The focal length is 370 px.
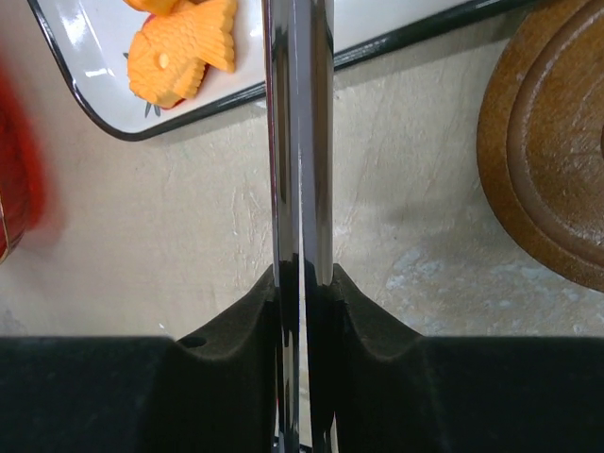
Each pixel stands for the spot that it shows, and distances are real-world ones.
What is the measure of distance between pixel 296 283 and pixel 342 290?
1.7 centimetres

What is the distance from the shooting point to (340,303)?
100 millimetres

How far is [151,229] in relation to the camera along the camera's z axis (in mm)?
255

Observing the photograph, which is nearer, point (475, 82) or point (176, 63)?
point (475, 82)

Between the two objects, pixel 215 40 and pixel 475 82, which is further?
pixel 215 40

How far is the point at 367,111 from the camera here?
0.486 feet

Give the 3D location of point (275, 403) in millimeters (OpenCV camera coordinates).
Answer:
(-9, 46, 99)

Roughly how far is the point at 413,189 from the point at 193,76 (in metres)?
0.106

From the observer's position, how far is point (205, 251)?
236mm

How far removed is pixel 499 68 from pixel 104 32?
0.637 ft

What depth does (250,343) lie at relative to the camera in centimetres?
7.0

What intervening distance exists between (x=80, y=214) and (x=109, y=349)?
0.309m

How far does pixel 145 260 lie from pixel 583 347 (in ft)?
0.926

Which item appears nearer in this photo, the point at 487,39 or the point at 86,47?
the point at 487,39

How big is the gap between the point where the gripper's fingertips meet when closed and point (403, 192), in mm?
52

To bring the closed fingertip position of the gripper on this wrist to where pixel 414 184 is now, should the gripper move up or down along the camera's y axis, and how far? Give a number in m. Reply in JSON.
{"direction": "up", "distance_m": 0.035}

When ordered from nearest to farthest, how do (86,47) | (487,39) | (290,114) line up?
1. (290,114)
2. (487,39)
3. (86,47)

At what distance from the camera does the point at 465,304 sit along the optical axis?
16.2cm

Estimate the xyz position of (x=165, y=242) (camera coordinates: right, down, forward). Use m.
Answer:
(-0.098, 0.007, 0.253)

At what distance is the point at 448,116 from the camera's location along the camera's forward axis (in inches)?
5.29

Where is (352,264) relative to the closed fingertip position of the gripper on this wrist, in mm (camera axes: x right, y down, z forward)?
(23, 1, 34)

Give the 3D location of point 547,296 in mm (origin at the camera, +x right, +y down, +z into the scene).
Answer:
(94, 26, 143)

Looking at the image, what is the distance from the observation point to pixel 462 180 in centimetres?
14.1

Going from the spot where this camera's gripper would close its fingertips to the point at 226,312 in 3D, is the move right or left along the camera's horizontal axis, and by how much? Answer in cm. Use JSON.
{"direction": "left", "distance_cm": 2.0}

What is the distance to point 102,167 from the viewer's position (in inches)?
9.96

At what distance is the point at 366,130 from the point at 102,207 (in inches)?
8.52

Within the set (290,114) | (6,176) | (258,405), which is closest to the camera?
(258,405)
